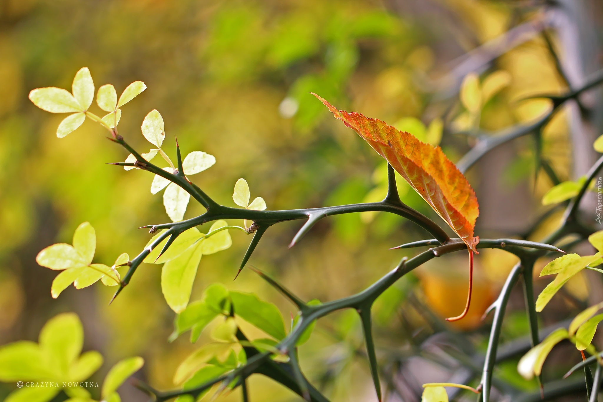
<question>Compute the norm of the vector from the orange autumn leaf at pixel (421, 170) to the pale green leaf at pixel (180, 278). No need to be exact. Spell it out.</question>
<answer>Four inches.</answer>
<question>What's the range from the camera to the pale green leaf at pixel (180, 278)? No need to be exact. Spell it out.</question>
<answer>Eight inches.</answer>
